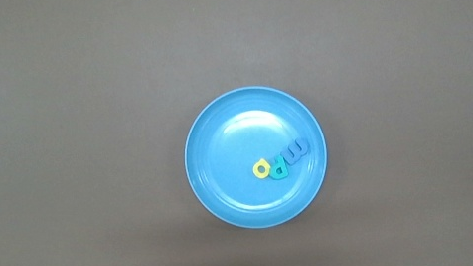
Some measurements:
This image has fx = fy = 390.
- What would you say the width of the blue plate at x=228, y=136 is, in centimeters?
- The estimated width of the blue plate at x=228, y=136 is 19.9 cm.
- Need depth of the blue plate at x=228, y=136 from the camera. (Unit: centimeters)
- The blue plate at x=228, y=136 is at a depth of 55.2 cm.
